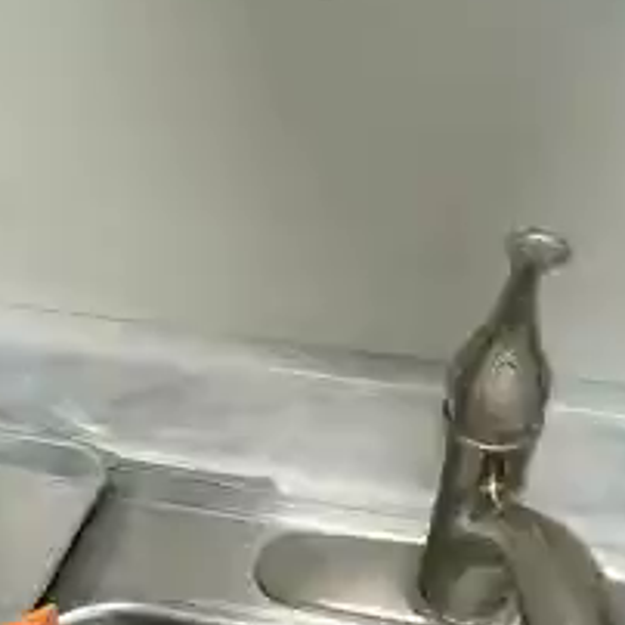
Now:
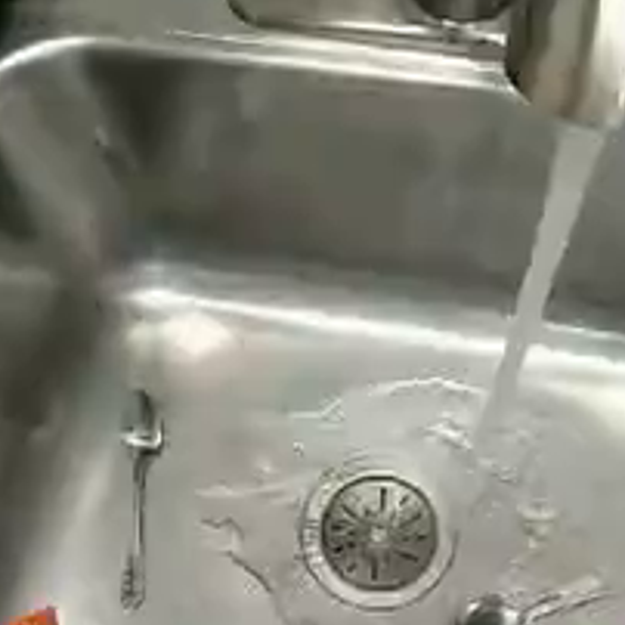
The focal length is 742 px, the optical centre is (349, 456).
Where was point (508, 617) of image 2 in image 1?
out of view
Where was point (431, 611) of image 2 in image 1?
out of view
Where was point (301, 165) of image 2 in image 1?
out of view
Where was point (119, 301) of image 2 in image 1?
out of view
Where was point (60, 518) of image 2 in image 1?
out of view
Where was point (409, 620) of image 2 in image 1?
out of view
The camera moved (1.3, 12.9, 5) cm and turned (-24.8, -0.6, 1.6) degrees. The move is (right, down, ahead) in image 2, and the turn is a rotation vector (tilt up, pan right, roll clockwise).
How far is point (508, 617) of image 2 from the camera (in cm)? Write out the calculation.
In image 1: out of view, so can't triangulate
Depth ≈ 51.3 cm
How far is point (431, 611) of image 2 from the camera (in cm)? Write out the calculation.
In image 1: out of view, so can't triangulate
Depth ≈ 53.1 cm
